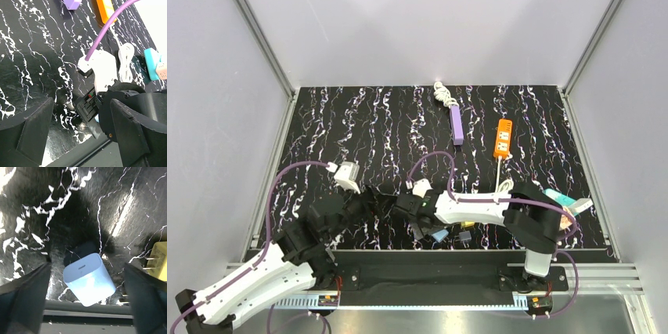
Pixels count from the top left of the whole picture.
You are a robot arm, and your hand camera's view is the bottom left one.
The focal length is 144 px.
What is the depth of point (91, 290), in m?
0.143
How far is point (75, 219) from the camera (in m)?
0.135
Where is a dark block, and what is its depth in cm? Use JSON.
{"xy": [80, 250], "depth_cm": 15.1}
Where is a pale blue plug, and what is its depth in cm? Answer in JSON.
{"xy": [88, 284], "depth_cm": 13.8}
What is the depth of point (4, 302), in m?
0.067
